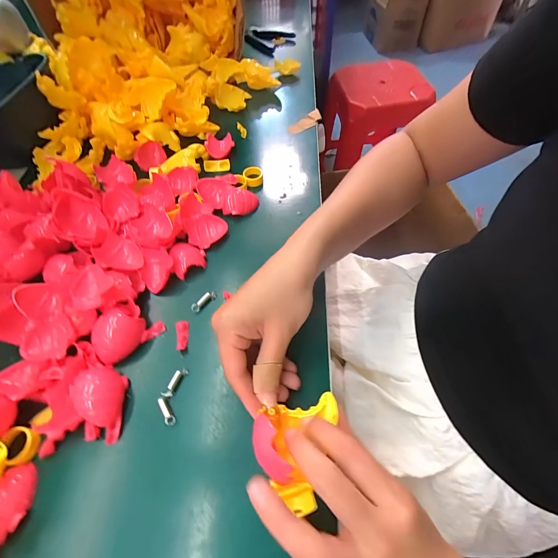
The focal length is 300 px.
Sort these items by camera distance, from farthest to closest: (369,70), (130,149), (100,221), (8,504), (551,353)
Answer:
1. (369,70)
2. (130,149)
3. (100,221)
4. (551,353)
5. (8,504)

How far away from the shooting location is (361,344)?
356 mm

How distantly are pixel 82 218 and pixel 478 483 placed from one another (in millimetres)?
458

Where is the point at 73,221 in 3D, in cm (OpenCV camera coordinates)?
(-20.8, -5.8, 30.4)

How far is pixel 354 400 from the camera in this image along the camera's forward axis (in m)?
0.328

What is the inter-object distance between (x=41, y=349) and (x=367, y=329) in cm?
33.0

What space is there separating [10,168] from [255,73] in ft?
1.244

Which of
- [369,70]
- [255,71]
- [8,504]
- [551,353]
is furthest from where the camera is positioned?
[369,70]

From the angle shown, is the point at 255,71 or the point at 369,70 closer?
the point at 255,71

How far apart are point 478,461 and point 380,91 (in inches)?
45.56

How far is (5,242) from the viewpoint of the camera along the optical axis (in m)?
0.292

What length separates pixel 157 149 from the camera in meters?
0.395

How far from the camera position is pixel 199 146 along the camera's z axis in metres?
0.404

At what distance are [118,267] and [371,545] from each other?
0.290 meters

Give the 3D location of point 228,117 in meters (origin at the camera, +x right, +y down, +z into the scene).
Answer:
(-0.077, -0.244, 0.459)

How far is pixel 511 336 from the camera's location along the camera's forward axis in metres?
0.286

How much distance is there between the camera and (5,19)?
1.899 feet

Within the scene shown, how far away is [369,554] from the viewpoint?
0.155 m

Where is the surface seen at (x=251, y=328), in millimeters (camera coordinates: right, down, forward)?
(-20, 35, 212)

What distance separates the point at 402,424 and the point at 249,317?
0.225 metres

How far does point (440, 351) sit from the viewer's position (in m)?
0.327

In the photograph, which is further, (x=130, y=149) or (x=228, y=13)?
(x=228, y=13)

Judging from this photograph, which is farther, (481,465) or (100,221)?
(100,221)
